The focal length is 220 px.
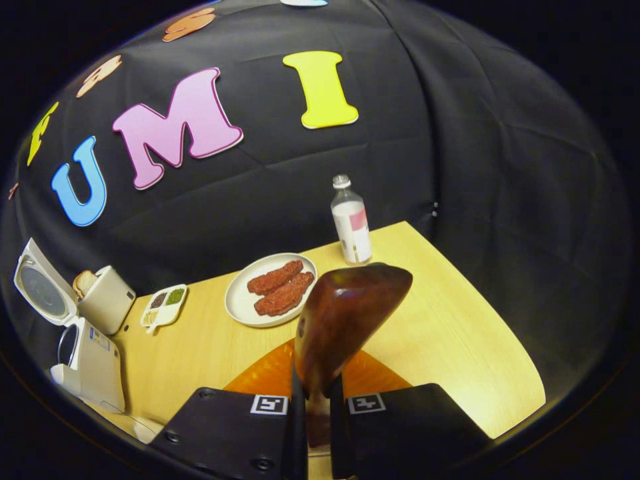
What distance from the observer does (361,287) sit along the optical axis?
65 mm

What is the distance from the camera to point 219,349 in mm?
313

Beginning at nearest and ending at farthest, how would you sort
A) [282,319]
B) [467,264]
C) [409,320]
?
1. [409,320]
2. [282,319]
3. [467,264]

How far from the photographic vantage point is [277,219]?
0.611 metres

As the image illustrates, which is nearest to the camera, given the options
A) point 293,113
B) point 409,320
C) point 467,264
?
point 409,320

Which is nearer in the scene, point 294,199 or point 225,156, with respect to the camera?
point 225,156

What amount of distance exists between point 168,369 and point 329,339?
1.476ft

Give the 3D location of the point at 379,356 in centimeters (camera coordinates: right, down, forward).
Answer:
(8.3, 17.9, 24.4)

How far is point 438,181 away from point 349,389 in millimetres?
807

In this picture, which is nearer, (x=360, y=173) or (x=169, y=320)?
(x=169, y=320)

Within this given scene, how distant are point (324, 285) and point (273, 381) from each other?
0.213 ft

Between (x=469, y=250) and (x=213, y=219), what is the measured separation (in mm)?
862

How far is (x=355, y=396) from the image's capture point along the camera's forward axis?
0.209 ft

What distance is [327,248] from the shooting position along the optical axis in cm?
52.4

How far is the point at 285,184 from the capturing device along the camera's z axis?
0.565m

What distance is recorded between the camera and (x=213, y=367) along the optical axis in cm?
27.6

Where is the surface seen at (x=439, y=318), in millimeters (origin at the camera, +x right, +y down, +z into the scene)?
(180, 132, 265)

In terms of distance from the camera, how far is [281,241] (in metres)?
0.648

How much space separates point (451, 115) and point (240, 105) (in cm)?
62.4

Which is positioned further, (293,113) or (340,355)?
(293,113)

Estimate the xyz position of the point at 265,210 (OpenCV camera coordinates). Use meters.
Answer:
(-0.153, -0.096, 0.588)

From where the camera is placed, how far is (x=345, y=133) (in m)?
0.531

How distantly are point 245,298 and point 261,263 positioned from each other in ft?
0.350
